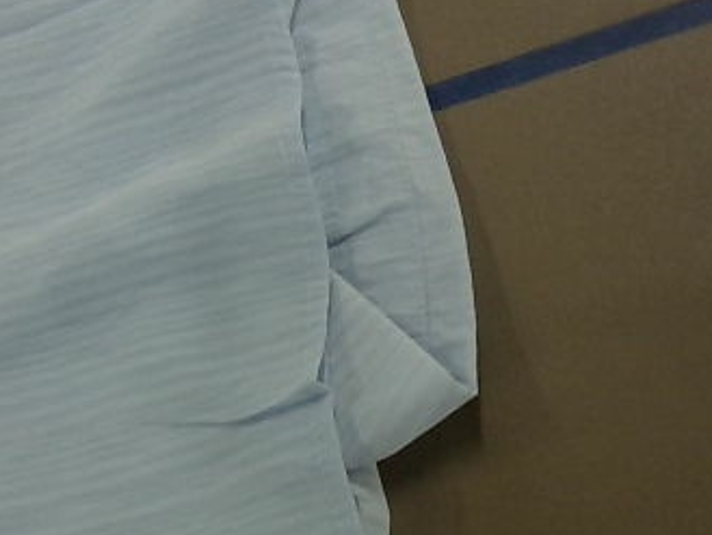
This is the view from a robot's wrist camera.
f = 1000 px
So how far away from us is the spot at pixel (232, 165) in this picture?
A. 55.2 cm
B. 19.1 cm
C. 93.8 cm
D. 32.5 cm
D
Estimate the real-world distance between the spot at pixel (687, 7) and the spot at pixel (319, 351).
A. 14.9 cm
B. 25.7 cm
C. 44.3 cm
A
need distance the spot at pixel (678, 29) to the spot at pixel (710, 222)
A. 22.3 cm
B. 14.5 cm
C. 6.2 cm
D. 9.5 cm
C
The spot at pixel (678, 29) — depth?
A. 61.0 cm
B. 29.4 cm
B
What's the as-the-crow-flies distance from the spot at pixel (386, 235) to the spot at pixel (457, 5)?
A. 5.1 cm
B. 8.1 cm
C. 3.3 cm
B
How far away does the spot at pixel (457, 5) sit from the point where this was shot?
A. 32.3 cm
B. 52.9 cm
A
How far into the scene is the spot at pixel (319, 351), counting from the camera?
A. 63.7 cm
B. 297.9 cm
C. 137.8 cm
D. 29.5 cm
D
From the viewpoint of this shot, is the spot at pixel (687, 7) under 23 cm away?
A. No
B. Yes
A
